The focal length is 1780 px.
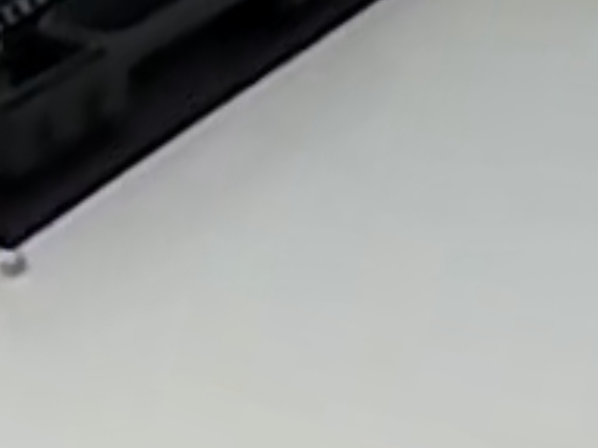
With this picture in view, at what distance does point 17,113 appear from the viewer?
523 millimetres

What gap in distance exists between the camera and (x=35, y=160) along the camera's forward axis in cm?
52.9

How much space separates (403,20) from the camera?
2.248ft

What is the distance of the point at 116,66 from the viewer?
547mm

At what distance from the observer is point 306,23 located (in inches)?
24.91
